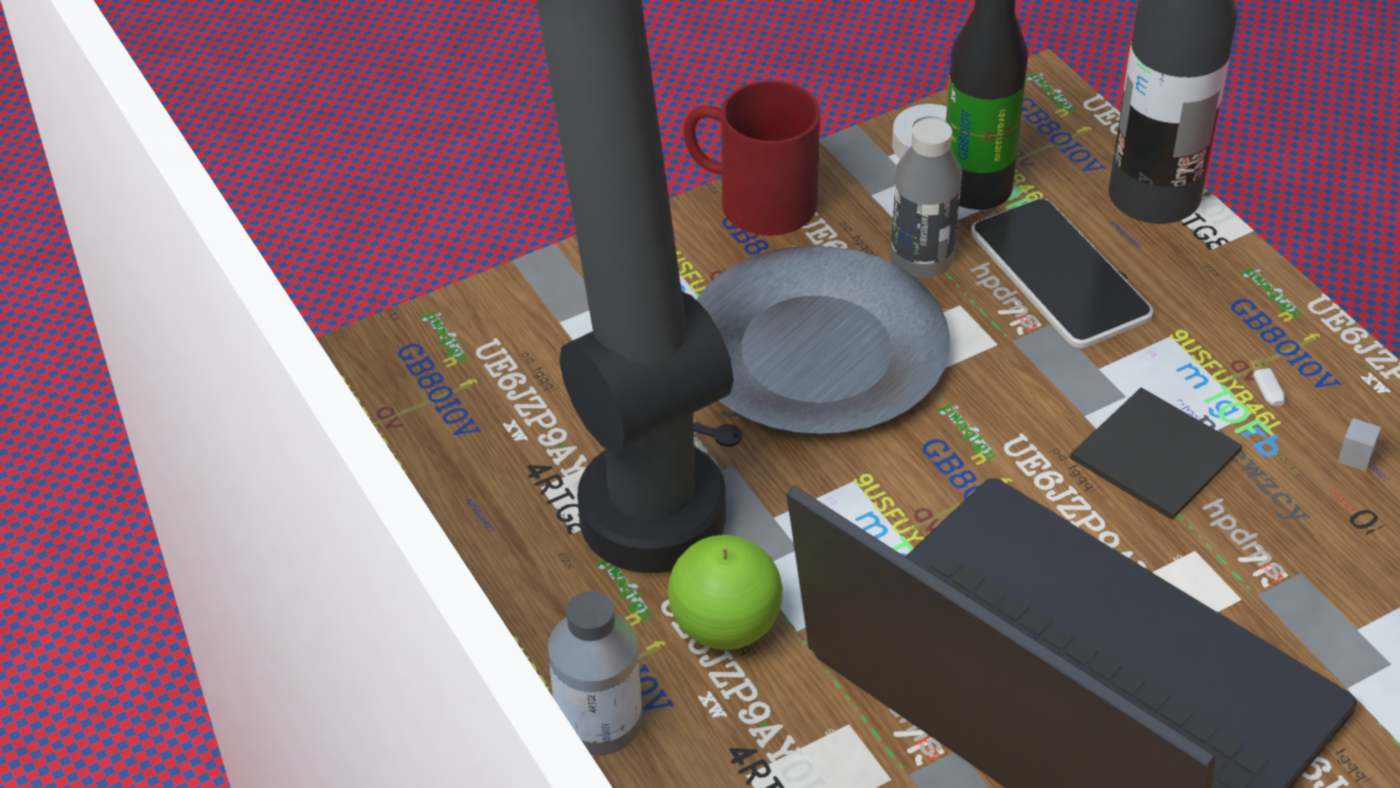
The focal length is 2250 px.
The depth of pixel (1211, 174) is 3.2 m.
The estimated depth of the tile located at (1156, 452) from the camera is 1.6 m.
In the comparison between the mug located at (759, 169) and pixel (361, 424), the closer to the camera is pixel (361, 424).
In this image, the depth of the key located at (721, 433) is roughly 1.7 m.
The straight-line distance between the key located at (721, 433) and the phone located at (1061, 273) is 0.3 m.
